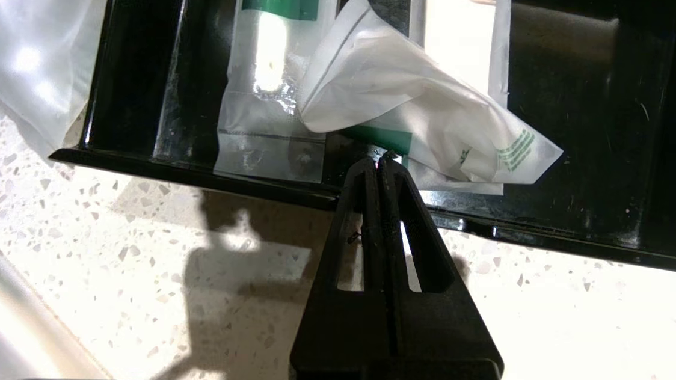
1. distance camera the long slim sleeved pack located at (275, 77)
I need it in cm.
14.3
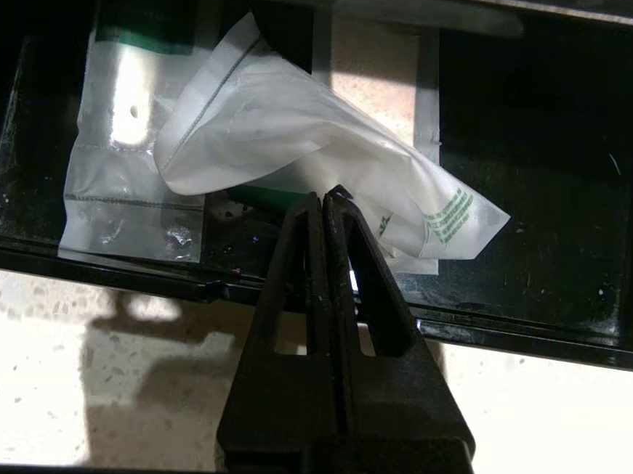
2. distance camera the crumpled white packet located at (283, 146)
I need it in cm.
12.4
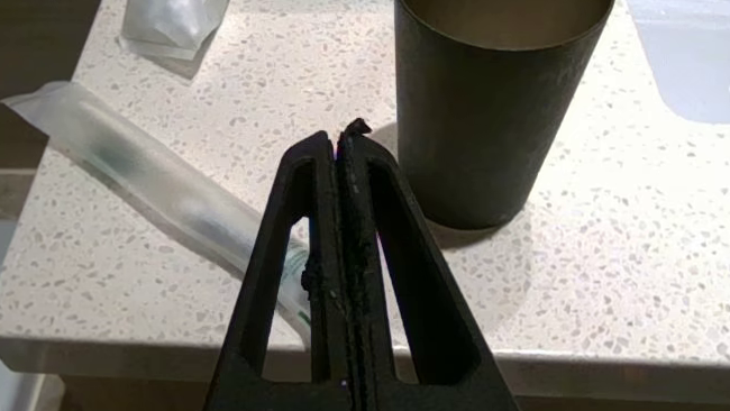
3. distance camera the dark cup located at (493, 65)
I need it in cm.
24.5
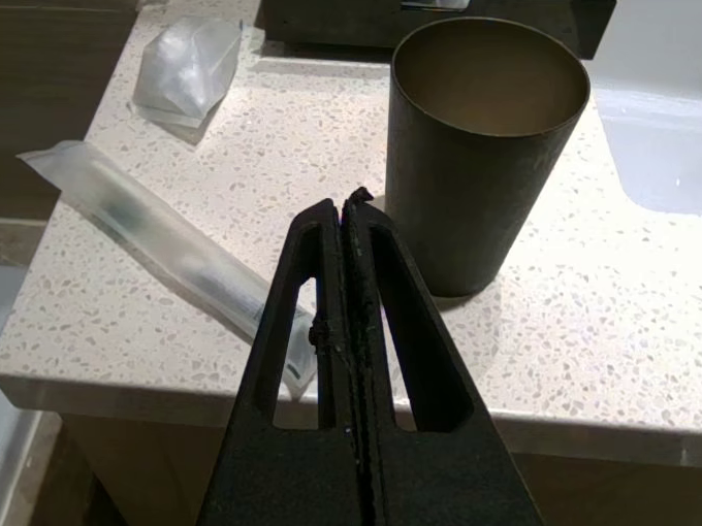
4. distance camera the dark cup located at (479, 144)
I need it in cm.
24.6
